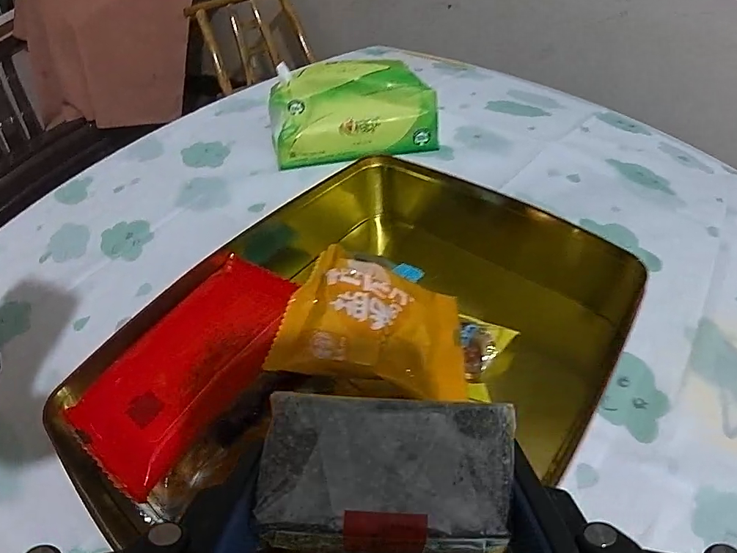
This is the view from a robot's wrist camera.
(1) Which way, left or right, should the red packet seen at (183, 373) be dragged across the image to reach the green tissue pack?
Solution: right
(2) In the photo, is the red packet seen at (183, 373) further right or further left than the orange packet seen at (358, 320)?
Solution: left
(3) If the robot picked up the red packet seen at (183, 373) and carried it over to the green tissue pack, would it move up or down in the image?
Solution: up
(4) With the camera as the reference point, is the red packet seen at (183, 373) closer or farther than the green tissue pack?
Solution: closer
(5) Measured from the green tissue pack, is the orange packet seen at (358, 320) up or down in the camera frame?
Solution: down
